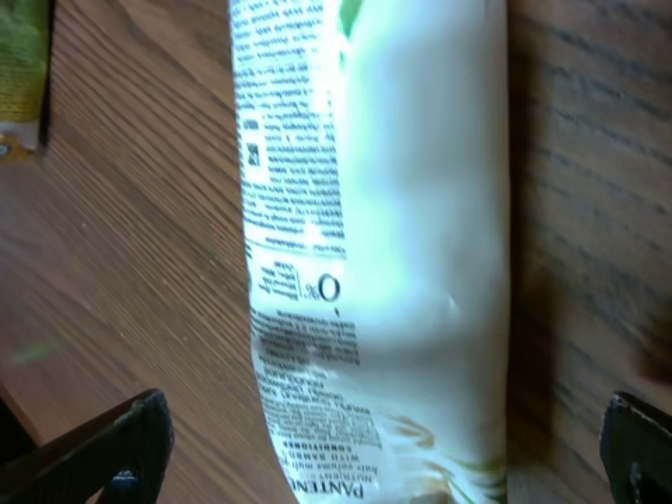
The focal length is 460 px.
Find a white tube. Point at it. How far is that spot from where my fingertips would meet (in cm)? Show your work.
Where the fingertips would meet: at (382, 416), depth ≈ 9.5 cm
White tube: at (370, 76), depth ≈ 7.8 cm
Forward = object depth - fingertip depth = 7.8 - 9.5 = -1.7 cm
Right of the fingertips ≈ -0.2 cm
Down from the fingertips ≈ -6.5 cm
Straight-line distance = √(forward² + right² + down²) = √((-1.7)² + (-0.2)² + (-6.5)²) = 6.7 cm
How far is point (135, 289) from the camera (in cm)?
21.4
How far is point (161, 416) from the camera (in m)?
0.094
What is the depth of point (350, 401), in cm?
9.9
